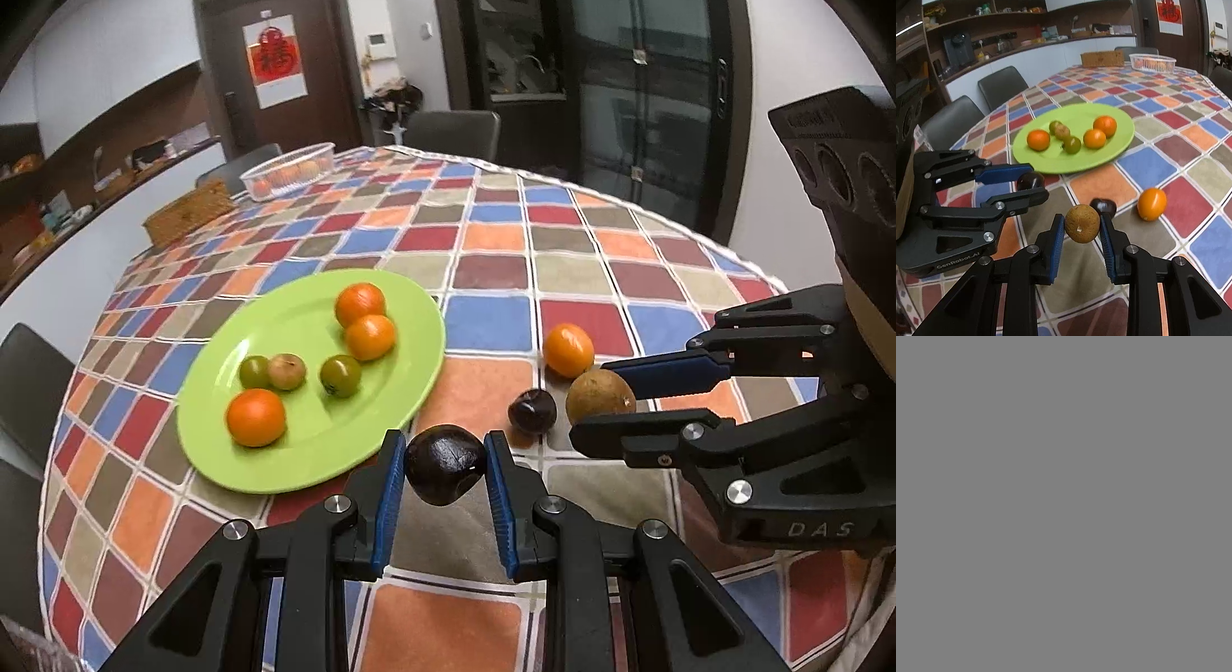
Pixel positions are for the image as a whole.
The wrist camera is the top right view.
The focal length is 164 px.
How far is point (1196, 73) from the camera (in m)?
0.667
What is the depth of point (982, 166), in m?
0.130
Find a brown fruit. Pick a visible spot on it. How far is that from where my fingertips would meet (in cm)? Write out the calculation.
Where the fingertips would meet: pixel (1083, 219), depth ≈ 12.9 cm
Brown fruit: pixel (1082, 223), depth ≈ 10.4 cm
Ahead = object depth - fingertip depth = 10.4 - 12.9 = -2.5 cm
Right of the fingertips ≈ -0.1 cm
Down from the fingertips ≈ -0.4 cm
Total distance = √(ahead² + right² + down²) = √((-2.5)² + (-0.1)² + (-0.4)²) = 2.5 cm
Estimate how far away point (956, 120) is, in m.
0.657
